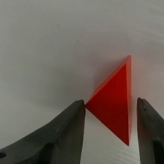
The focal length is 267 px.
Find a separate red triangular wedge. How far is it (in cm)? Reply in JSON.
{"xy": [117, 104], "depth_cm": 14.6}
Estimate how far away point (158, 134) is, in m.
0.094
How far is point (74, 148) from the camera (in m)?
0.119
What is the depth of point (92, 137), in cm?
18.0
